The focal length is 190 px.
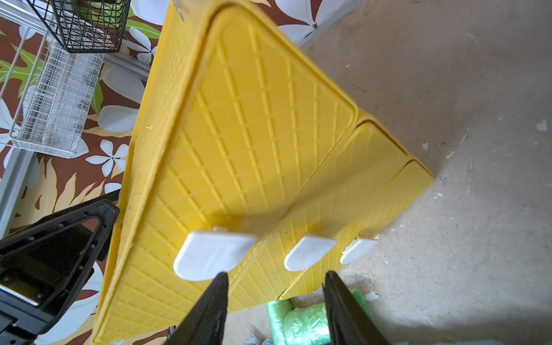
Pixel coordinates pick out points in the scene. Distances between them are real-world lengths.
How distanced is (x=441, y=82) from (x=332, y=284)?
9.05 inches

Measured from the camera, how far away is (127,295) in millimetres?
101

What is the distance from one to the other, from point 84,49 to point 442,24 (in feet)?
1.61

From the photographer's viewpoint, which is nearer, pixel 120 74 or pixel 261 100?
pixel 261 100

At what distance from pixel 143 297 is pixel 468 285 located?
9.37 inches

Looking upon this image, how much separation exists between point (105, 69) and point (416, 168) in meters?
0.77

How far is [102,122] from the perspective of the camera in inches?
21.53

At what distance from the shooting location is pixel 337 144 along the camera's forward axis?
0.10m

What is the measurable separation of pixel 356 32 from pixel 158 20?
17.03 inches

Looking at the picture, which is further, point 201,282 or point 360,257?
point 360,257

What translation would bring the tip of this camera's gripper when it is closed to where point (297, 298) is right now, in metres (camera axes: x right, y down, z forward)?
(0.032, 0.119, 0.184)

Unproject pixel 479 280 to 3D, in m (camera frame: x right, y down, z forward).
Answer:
(0.163, 0.081, 0.154)

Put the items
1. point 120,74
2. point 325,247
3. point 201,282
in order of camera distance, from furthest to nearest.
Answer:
point 120,74, point 325,247, point 201,282

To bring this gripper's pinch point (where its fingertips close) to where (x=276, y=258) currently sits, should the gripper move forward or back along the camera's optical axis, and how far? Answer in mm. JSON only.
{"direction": "forward", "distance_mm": 46}

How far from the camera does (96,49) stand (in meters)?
0.31

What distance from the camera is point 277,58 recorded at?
6.1 centimetres

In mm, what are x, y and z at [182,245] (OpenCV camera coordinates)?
(-46, 34, 96)

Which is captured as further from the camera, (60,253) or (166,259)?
(60,253)

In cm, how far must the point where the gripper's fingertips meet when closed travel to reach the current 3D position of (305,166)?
5.5

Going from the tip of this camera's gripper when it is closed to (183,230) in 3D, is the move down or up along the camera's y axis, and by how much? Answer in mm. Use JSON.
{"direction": "up", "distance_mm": 25}

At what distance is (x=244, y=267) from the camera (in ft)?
0.43

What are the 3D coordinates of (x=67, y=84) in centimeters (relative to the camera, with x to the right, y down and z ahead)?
(-41.7, -16.4, 38.9)

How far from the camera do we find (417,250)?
0.19 meters

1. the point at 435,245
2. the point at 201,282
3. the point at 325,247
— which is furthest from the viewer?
the point at 435,245

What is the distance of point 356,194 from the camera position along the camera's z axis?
13.4cm

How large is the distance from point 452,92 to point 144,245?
27.8 centimetres

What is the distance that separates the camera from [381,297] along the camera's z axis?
0.662ft
